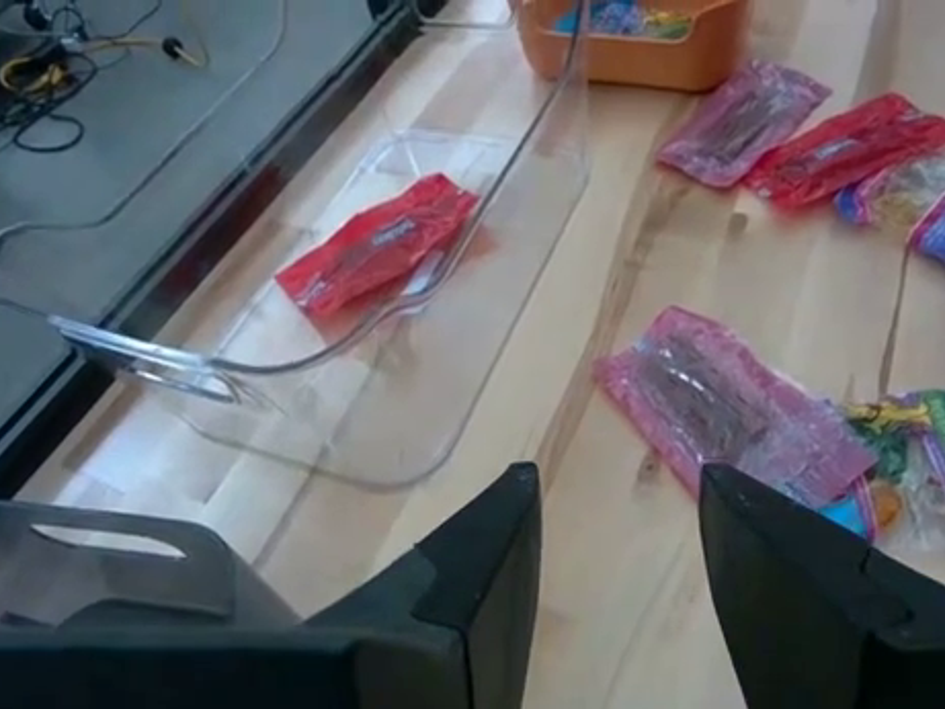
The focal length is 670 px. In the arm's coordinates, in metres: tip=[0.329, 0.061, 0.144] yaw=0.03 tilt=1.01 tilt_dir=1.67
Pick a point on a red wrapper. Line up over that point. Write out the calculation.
Red wrapper: at (880, 134)
Where the gripper would land: (643, 694)
Error right in the picture ≈ 0.151 m
Error up in the picture ≈ 0.272 m
Picture right, in the arm's axes = (cos(yaw), sin(yaw)) = (cos(0.03), sin(0.03)) = (1.000, 0.030)
Picture up, in the arm's axes = (-sin(yaw), cos(yaw)) = (-0.030, 1.000)
Move = error right × picture right + error up × picture up = 0.151 × (1.000, 0.030) + 0.272 × (-0.030, 1.000) = (0.143, 0.277) m
New position = tip + move = (0.329, 0.061) + (0.143, 0.277) = (0.472, 0.338) m
Length of the move = √(0.143² + 0.277²) = 0.312 m
Lined up before moving (within 0.02 m)? 0.312 ≥ 0.02, so no
